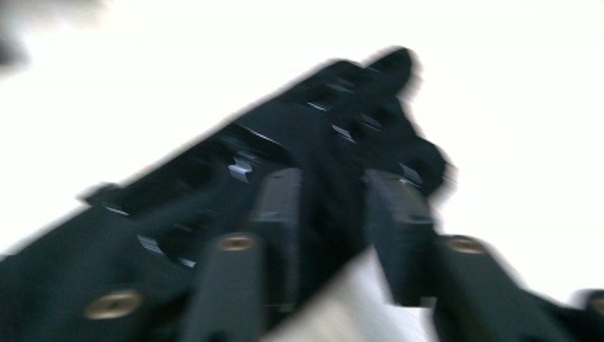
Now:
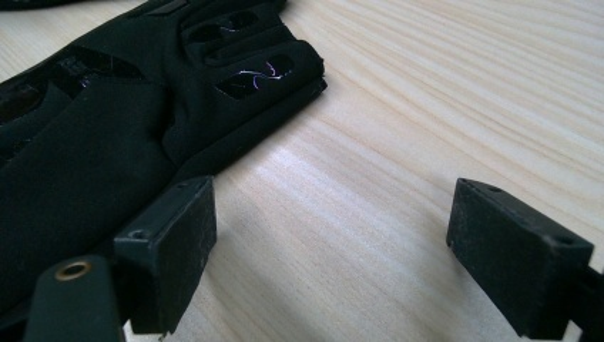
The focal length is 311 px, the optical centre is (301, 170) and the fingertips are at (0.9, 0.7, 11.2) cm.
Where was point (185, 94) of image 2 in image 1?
[338, 189]
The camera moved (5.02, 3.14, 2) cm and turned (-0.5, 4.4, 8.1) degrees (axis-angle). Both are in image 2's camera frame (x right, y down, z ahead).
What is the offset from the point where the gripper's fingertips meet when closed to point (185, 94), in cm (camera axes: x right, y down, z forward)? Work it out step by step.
In image 1: (338, 189)
Lens distortion: small
Corrected for the turn = (338, 189) rotated by (0.5, -4.4, -8.1) degrees = (316, 182)
Disparity in x = 316 - 185 = 131 px
Pixels from centre = 316 - 301 = 15 px
Depth = (focal length * move right - pixels from centre * move ahead) / disparity = (311 * 5.02 - 15 * 2) / 131 = (1561.22 - 30) / 131 = 1531.22 / 131 = 11.7 cm
Right of the camera = (x - centre x) * depth / focal length = (185 - 301) * 11.7 / 311 = -4.4 cm
Down from the camera = (y - centre y) * depth / focal length = (94 - 170) * 11.7 / 311 = -2.9 cm
From the fingertips = (right, down, depth) - fingertips = (-4.4, -2.9, 11.7) - (0.9, 0.7, 11.2) = (-5.3, -3.6, 0.5) cm
Would closing now pinch that exact spot? no
